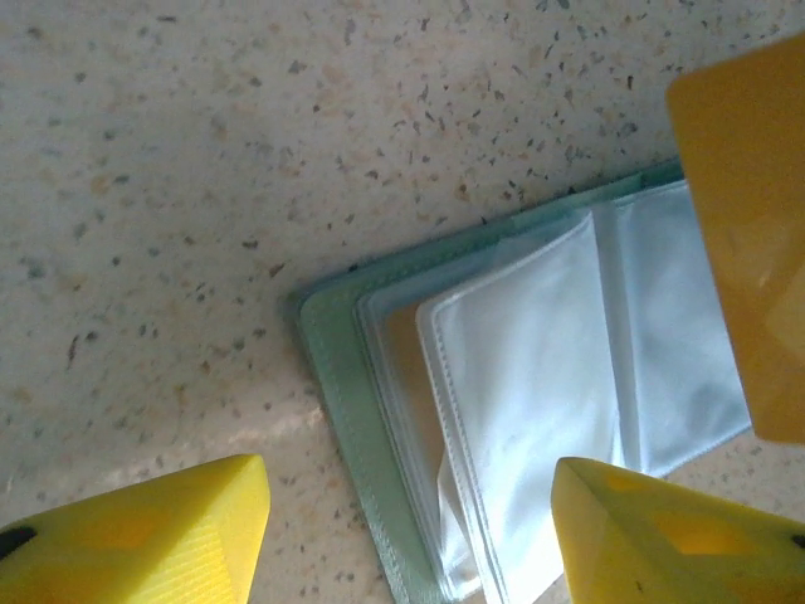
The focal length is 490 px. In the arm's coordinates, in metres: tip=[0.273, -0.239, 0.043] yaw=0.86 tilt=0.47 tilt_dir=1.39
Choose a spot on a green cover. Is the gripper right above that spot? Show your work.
Green cover: pixel (325, 320)
Spot straight below the gripper: (357, 410)
Gap right in the image ≈ -0.006 m
Gap up in the image ≈ 0.024 m
Image right, in the arm's axes = (cos(yaw), sin(yaw)) = (cos(0.86), sin(0.86)) = (0.652, 0.758)
Image up, in the arm's axes = (-sin(yaw), cos(yaw)) = (-0.758, 0.652)
Move = gap right × image right + gap up × image up = -0.006 × (0.652, 0.758) + 0.024 × (-0.758, 0.652) = (-0.022, 0.011) m
New position = tip + move = (0.273, -0.239) + (-0.022, 0.011) = (0.251, -0.228) m
Distance to move = √((-0.022)² + 0.011²) = 0.025 m
Lined up (within 0.02 m)? 0.025 ≥ 0.02, so no
